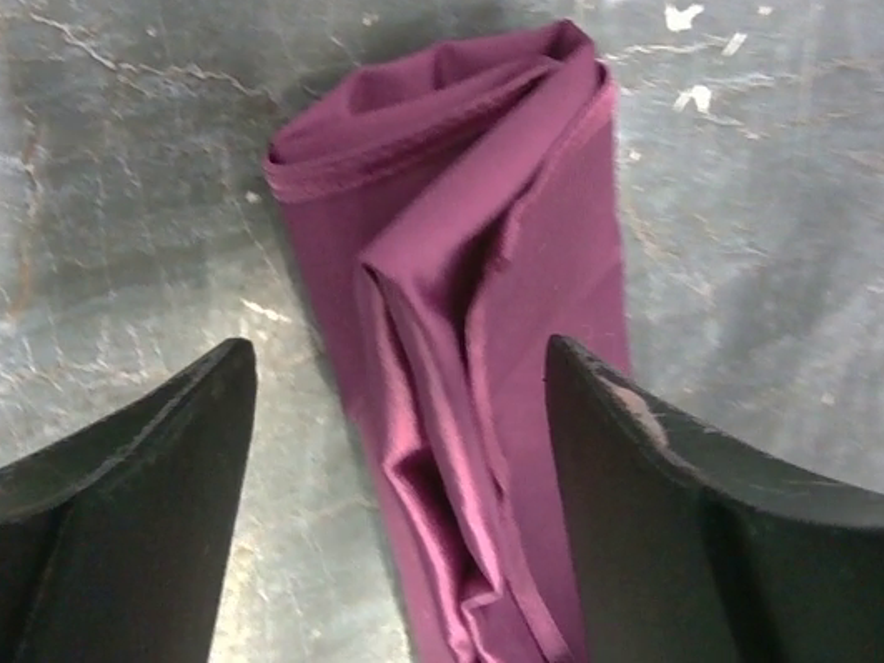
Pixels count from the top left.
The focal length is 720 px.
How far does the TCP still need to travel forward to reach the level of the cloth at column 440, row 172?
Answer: 0.028 metres
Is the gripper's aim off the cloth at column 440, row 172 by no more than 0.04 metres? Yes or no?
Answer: yes
